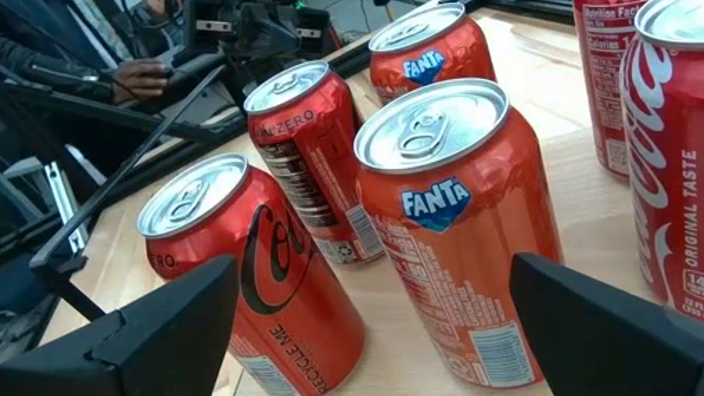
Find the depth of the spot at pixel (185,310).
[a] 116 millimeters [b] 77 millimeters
[b] 77 millimeters
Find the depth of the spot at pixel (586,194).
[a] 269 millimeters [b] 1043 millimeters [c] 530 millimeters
[a] 269 millimeters
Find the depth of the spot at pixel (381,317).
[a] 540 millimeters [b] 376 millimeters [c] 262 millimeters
[c] 262 millimeters
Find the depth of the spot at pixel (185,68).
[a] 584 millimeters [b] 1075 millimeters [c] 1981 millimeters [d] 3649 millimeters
[b] 1075 millimeters
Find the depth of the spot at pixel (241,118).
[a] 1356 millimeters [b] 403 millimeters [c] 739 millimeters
[c] 739 millimeters
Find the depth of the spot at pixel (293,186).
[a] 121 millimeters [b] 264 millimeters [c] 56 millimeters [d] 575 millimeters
[b] 264 millimeters
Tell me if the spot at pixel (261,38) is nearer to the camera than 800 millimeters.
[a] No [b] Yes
[b] Yes
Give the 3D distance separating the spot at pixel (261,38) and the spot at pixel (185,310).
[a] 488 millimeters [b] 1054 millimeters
[a] 488 millimeters
